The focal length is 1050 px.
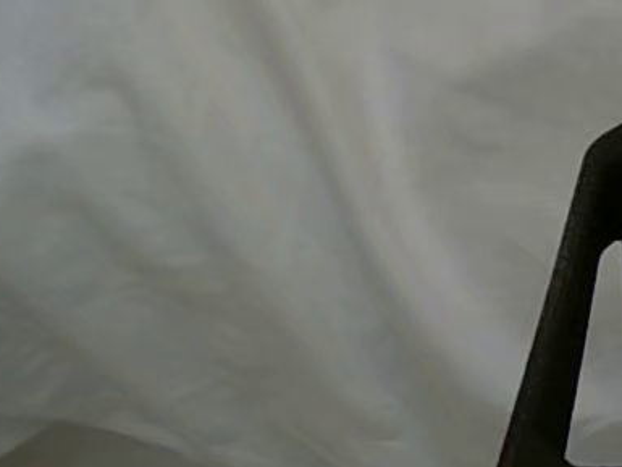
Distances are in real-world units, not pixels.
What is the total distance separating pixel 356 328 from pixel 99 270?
0.083 meters

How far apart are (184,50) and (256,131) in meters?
0.032

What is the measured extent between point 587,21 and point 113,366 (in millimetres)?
195

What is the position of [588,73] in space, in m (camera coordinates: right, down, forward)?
(0.075, -0.044, 0.275)

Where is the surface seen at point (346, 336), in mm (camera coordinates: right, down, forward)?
(12, 30, 320)

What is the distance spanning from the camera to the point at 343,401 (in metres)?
0.330

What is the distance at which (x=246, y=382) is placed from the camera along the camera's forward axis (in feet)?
1.163

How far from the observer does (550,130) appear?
28.2cm

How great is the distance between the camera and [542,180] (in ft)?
0.932

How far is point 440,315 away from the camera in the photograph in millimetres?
297

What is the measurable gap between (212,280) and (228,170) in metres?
0.036

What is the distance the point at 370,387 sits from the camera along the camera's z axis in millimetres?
325

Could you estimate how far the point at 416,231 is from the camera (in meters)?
0.302

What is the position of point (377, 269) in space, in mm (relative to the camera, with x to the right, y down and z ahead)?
(20, 10, 303)

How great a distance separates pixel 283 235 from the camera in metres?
0.317

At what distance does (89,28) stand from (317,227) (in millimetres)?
90

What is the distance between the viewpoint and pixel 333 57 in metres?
0.312
